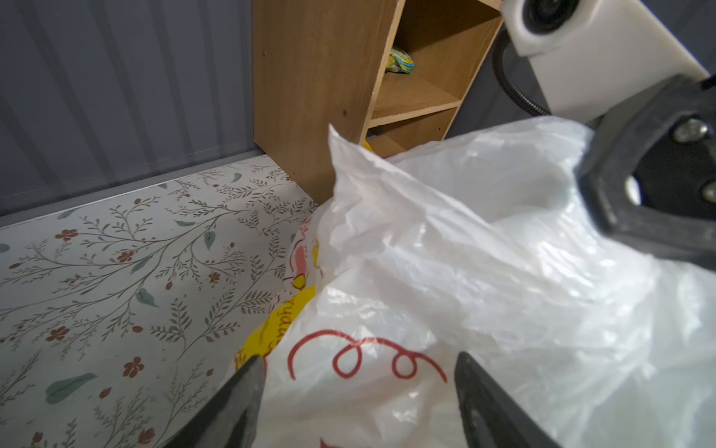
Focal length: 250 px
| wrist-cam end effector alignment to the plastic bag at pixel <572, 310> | Right: 6.4 cm / up: 3.4 cm |
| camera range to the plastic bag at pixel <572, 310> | 7.4 cm |
